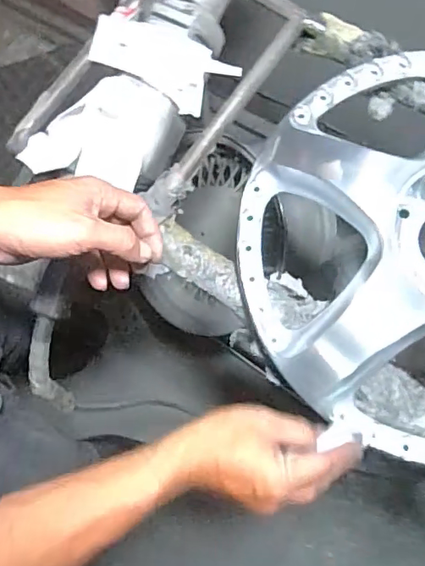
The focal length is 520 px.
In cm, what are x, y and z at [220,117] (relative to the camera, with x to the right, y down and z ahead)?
(1.0, -17.9, 55.5)

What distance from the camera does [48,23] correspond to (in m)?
1.34

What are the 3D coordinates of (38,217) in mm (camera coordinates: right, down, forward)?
(-120, -47, 368)

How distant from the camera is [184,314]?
98.2 centimetres

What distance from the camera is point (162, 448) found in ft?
1.34

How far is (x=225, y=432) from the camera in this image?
418mm

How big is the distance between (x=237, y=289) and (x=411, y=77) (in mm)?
298

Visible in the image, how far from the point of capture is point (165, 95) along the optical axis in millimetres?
513

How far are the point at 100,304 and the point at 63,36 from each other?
2.375ft

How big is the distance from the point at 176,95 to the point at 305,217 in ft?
1.45

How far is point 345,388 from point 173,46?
0.37 meters

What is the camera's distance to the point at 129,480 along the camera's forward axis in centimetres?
38.7

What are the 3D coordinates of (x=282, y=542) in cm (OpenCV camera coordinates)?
(15.5, 56.5, 113.3)

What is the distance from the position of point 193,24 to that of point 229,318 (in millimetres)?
565

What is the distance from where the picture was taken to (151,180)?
537 millimetres

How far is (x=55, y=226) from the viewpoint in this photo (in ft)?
1.21

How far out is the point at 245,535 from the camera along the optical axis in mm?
1201

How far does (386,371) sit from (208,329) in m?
0.49
